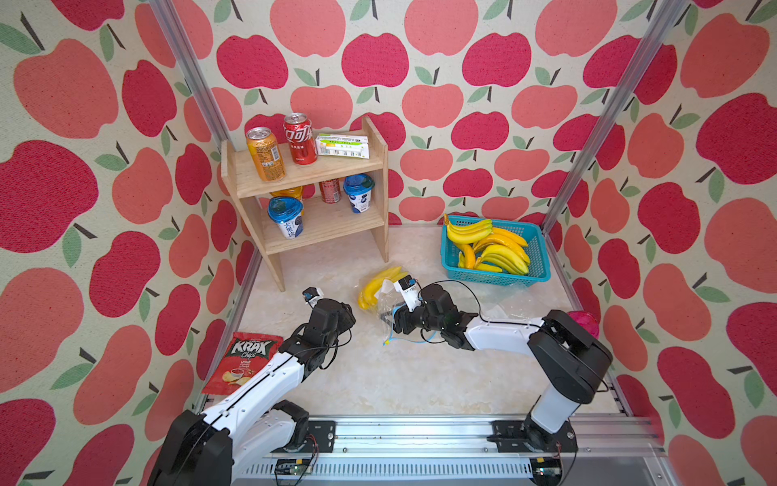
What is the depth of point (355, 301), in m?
0.96
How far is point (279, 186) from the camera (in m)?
0.73
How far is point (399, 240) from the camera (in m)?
1.20
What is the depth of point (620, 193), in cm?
87.0
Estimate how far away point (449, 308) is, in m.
0.71
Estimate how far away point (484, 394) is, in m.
0.83
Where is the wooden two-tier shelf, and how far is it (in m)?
(323, 222), 0.955 m
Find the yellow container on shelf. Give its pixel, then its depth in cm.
(296, 192), 89.3 cm
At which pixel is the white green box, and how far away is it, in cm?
(355, 146), 77.5 cm
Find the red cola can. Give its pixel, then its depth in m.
(298, 128), 0.702 m
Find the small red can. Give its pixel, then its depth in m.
(331, 190), 0.954 m
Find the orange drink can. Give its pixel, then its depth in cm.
(262, 143), 65.4 cm
